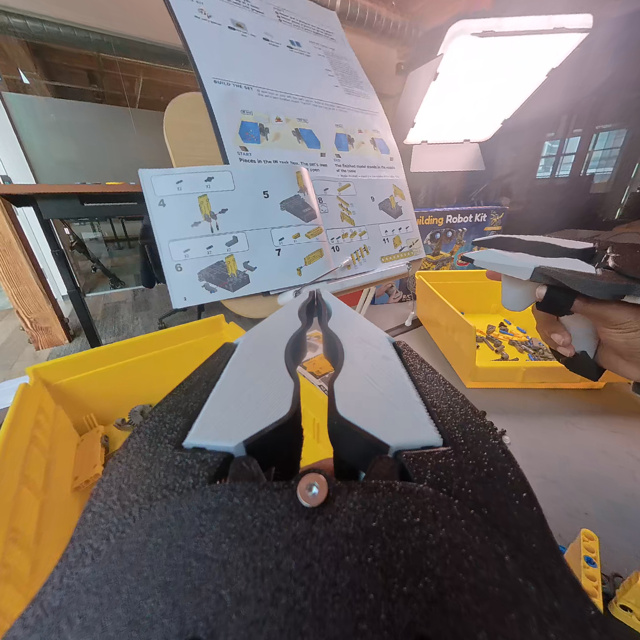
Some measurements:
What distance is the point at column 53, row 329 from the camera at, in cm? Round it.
About 190 cm

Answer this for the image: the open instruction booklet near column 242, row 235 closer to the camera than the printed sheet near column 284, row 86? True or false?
True

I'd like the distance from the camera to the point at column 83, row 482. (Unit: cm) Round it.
About 25 cm

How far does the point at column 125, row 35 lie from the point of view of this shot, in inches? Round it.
About 100 in

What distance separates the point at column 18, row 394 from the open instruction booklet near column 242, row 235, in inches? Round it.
About 10 in

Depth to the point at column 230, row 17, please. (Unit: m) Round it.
About 0.32 m

